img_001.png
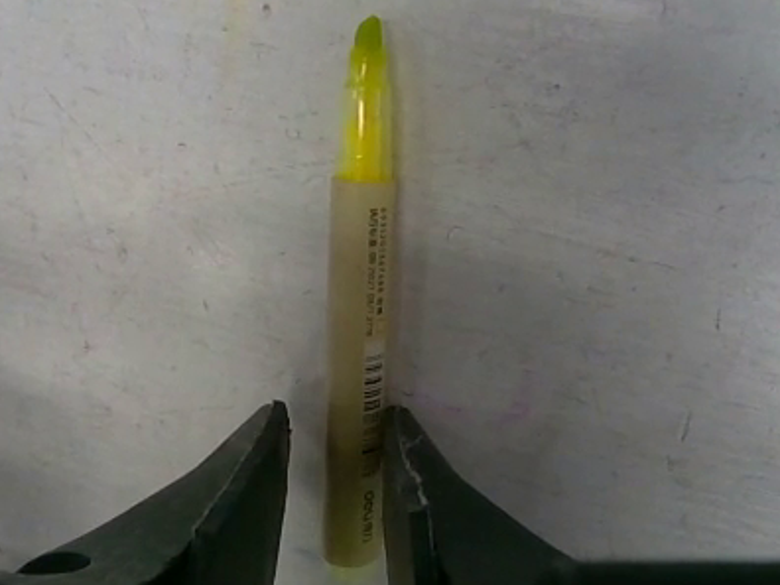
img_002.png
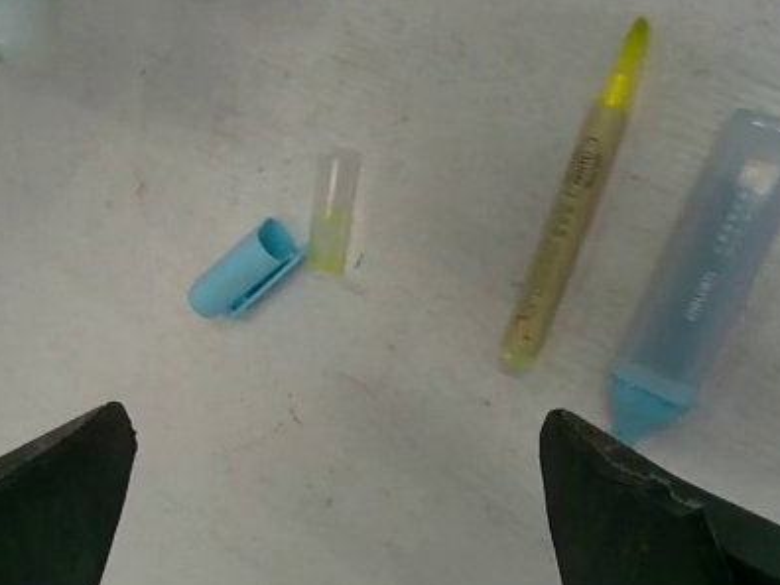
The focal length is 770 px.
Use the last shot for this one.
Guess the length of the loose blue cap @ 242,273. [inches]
Around 1.7 inches.
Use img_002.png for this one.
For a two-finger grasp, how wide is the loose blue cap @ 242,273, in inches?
Around 0.7 inches.
